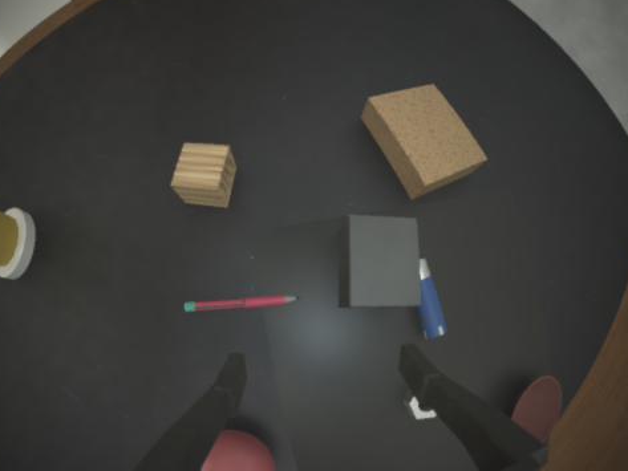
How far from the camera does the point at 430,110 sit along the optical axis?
0.268 metres

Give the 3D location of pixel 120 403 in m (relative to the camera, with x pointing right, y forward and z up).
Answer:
(-0.185, 0.197, -0.164)

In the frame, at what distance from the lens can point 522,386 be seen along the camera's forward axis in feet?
0.761

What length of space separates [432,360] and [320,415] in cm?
11.4

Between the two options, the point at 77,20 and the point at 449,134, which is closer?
the point at 449,134

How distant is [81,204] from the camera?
9.63 inches

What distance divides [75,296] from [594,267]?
2.212 feet

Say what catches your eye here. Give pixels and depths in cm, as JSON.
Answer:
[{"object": "ball", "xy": [236, 469], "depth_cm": 14.5}, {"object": "pen", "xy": [239, 303], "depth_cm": 22.8}, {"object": "cube", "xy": [205, 174], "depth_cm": 21.9}, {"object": "bowl", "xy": [538, 406], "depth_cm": 22.2}, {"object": "battery", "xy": [429, 305], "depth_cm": 22.9}, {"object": "box", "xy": [379, 262], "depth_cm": 20.6}]

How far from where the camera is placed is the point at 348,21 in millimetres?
353

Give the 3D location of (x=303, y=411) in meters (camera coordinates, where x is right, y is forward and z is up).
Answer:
(-0.007, 0.215, -0.153)

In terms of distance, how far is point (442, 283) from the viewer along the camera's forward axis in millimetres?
256

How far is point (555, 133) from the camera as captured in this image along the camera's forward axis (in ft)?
1.120

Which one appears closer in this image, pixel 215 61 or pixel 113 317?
pixel 113 317

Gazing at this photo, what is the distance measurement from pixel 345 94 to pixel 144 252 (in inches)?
10.96

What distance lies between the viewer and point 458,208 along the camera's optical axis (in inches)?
10.98

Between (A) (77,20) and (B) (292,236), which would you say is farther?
(A) (77,20)

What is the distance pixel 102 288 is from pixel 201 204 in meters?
0.134

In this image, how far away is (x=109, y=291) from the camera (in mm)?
225
